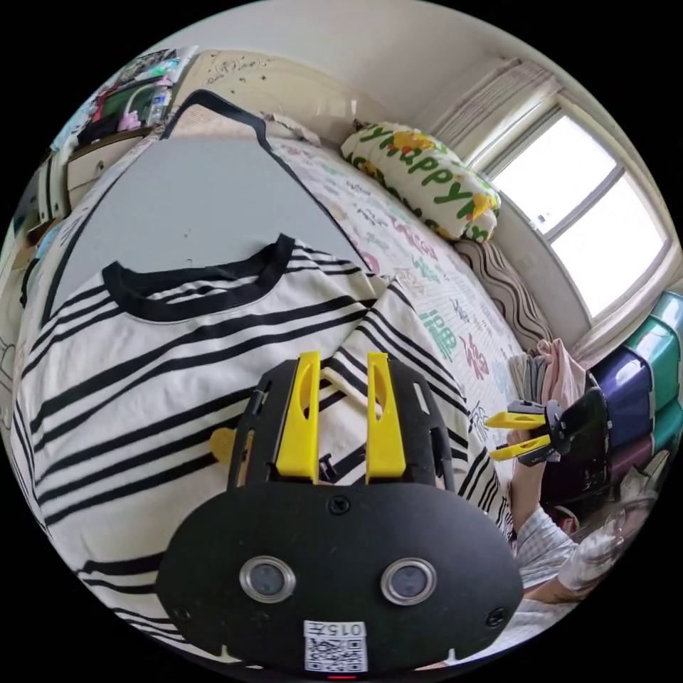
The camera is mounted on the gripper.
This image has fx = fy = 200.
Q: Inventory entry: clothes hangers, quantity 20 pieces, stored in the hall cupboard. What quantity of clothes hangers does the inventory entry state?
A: 20 pieces
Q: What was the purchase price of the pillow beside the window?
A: Cannot be determined from the photo.
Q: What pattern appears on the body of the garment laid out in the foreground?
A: The garment has a pattern of dark stripes on a white background.
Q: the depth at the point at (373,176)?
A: About 39.5 inches.
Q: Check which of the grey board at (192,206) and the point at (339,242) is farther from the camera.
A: The point at (339,242).
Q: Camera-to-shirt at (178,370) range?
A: About 4.5 inches.
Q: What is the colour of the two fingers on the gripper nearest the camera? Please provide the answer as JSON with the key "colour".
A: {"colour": "yellow"}
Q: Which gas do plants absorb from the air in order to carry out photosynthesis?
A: Plants absorb carbon dioxide for photosynthesis.
